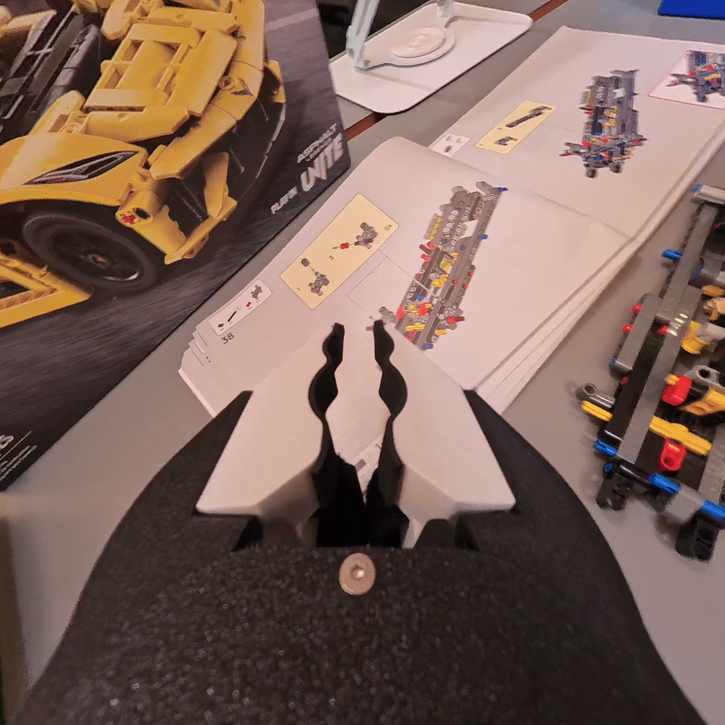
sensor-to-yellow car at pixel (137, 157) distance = 17.5 cm
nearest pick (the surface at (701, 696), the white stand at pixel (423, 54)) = the surface at (701, 696)
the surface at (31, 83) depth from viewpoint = 13.5 cm
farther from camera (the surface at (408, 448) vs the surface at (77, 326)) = the surface at (77, 326)
